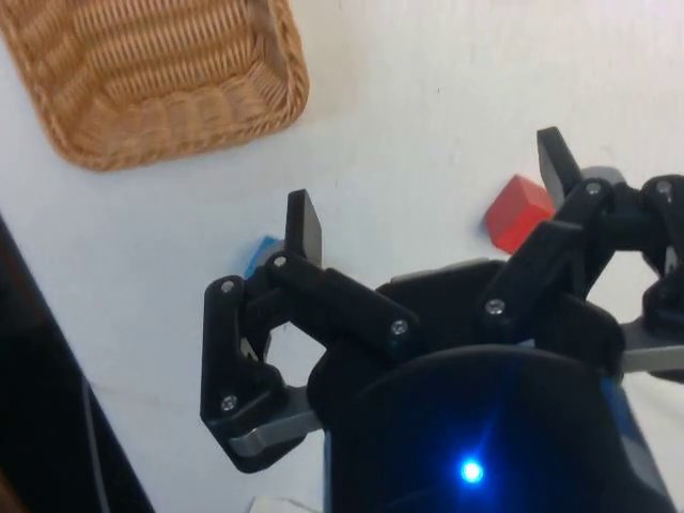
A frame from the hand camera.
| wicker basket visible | true |
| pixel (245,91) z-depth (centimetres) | 49 |
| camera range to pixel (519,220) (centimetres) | 53 |
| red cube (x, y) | (519,211) |
